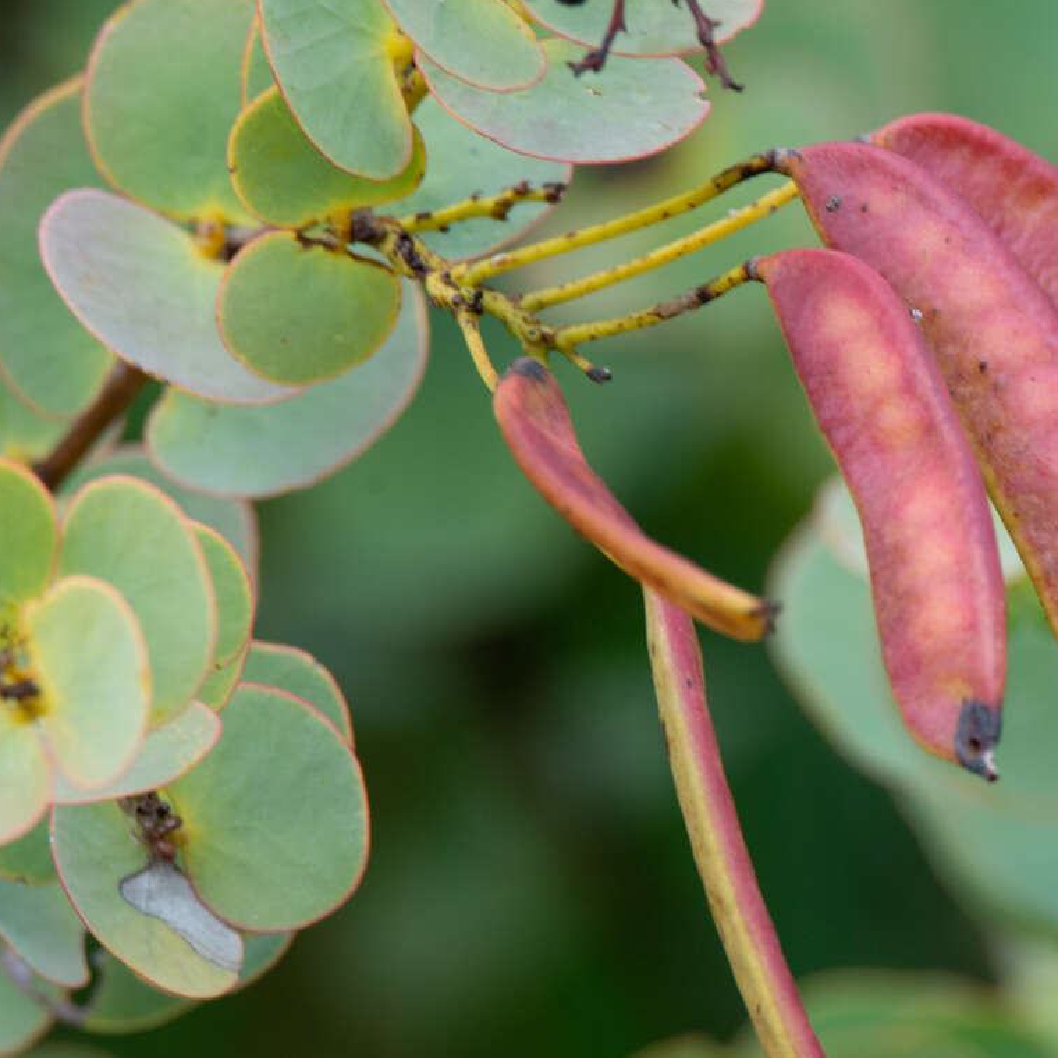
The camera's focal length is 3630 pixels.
Operator: Can you estimate how far the seed pod at (771, 966) is from the yellow stem at (617, 224)? Report lengths in cm.
Robot: 5.5 centimeters
Operator: Could you estimate how far the yellow stem at (617, 224) is from the camera? Report lengths in cm.
Robot: 26.1 centimeters
Operator: Determine the distance from pixel (529, 88) to pixel (125, 831). Report lengths in cm.
Robot: 6.3 centimeters
Operator: Checking: how far is pixel (125, 831) from my camera right now? Report lengths in cm.
Robot: 27.1 centimeters
Operator: how far is pixel (947, 597) from pixel (915, 457) in real life
Report lengths in cm.
Robot: 1.1 centimeters
Operator: What's the depth of the seed pod at (771, 966) in this frame? Report lengths in cm.
Robot: 24.9 centimeters
Operator: In this picture, how far from the camera is pixel (947, 597)? Report lengths in cm.
Robot: 24.3 centimeters
